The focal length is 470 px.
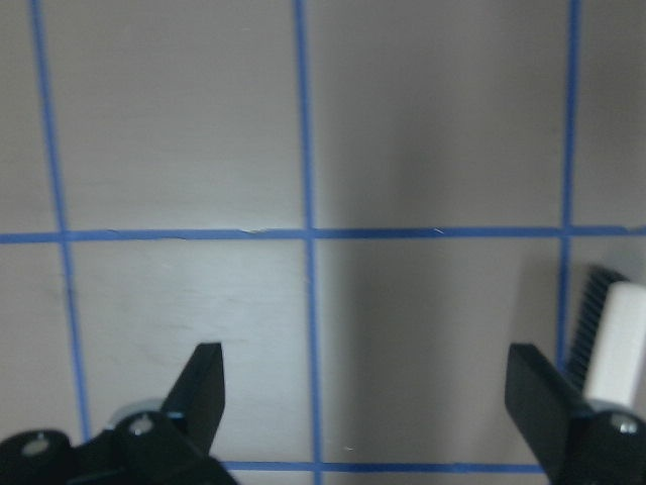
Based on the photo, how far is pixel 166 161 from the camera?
44.2 cm

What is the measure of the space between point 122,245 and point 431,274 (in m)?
0.298

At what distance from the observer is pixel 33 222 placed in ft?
1.491

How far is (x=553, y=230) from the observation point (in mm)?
441

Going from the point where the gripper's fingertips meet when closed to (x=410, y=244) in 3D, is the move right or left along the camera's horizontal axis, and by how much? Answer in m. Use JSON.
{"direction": "right", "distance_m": 0.064}

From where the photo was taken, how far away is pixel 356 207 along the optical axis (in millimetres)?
444

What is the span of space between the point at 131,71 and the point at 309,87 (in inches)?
6.44

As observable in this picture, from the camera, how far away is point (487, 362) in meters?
0.462

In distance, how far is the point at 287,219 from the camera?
447 mm

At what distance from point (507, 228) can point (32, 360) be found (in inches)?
19.12

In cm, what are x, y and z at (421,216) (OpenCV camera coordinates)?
(8.5, -2.3, 44.3)

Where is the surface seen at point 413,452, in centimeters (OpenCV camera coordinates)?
(8.3, 21.4, 47.7)

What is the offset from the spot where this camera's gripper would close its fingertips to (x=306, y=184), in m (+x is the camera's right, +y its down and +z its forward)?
(-0.035, -0.092, 0.283)

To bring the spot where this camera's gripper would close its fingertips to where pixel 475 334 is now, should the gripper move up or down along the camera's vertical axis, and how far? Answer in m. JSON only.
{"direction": "down", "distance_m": 0.052}

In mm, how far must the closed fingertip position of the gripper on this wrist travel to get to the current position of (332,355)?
315

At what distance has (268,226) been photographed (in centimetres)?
44.9

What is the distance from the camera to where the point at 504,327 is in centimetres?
45.6

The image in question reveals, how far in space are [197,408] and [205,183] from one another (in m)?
0.352

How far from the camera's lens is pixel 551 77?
420 mm

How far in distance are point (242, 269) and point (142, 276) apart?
0.098 metres

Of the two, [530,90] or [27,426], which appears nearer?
[530,90]

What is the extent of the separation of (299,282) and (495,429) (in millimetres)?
246

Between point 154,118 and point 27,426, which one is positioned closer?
point 154,118

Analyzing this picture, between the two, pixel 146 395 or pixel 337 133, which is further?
pixel 146 395

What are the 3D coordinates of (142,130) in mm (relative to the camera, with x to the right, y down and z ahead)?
(-175, -102, 439)
